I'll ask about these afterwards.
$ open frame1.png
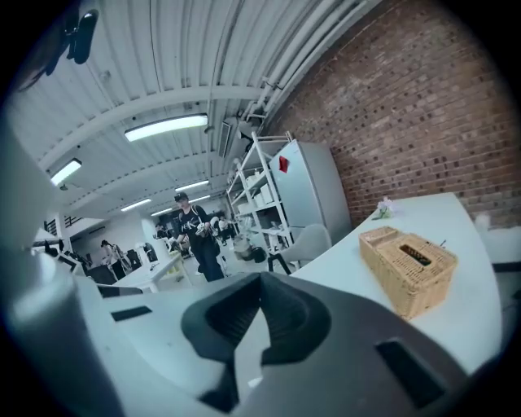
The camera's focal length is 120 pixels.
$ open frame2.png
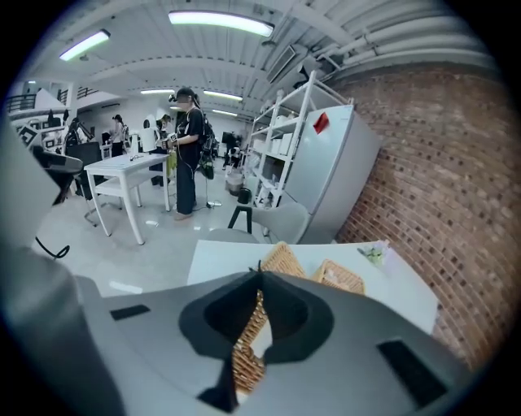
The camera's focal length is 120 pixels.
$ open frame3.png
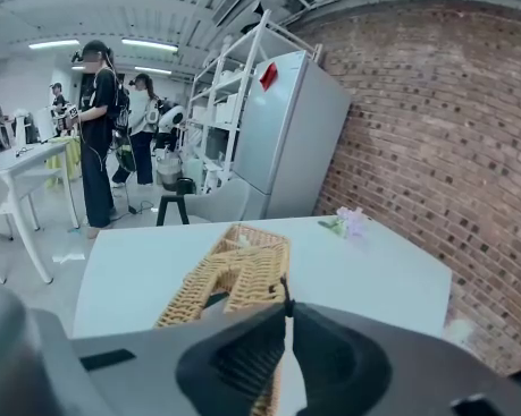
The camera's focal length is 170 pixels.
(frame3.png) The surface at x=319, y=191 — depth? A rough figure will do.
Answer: 4 ft.
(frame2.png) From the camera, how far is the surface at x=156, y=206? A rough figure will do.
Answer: 5 ft.
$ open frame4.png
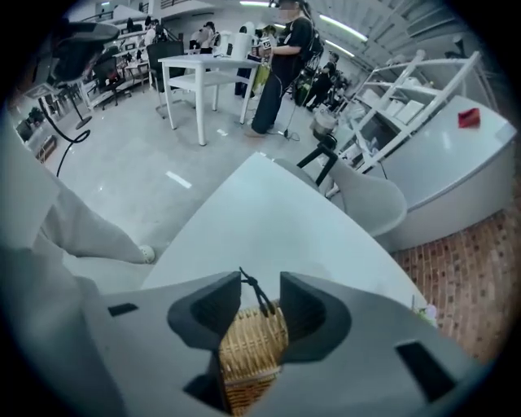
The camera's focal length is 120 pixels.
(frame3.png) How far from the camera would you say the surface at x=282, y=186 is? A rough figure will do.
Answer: 4 ft.
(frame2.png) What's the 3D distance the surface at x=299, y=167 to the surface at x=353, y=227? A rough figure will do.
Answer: 3 ft.
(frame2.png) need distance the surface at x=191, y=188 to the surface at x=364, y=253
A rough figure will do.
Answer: 6 ft.
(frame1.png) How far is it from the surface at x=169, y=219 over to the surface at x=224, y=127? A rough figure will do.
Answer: 14 ft.
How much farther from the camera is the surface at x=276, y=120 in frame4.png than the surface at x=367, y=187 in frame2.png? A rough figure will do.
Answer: 3 ft.
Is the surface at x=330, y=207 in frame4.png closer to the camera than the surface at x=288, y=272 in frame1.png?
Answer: Yes.
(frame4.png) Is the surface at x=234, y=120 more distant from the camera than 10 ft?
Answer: No.
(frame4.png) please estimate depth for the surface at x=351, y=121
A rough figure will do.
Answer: 5 ft.
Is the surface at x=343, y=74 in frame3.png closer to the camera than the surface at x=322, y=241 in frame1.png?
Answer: No.
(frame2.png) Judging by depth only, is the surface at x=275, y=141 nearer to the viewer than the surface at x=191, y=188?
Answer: No.
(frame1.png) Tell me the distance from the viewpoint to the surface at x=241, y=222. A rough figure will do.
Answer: 11 ft.
